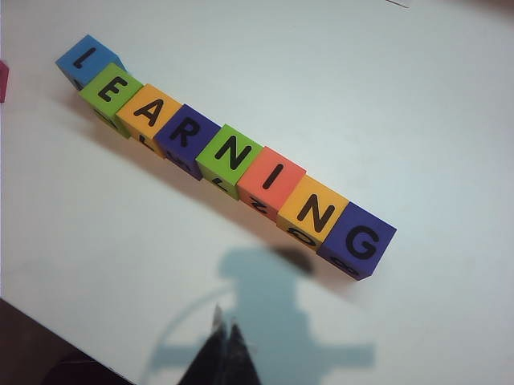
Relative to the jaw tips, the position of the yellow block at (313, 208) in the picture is higher.
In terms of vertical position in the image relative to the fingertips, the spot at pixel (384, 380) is further down.
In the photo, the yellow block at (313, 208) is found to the right of the gripper.
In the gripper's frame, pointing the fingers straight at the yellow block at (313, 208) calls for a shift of 0.054 metres right and 0.114 metres down.
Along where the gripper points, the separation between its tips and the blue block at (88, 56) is 0.362 metres.
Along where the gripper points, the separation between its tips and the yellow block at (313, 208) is 0.228 metres.
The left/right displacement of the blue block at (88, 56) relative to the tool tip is 0.192 metres left.
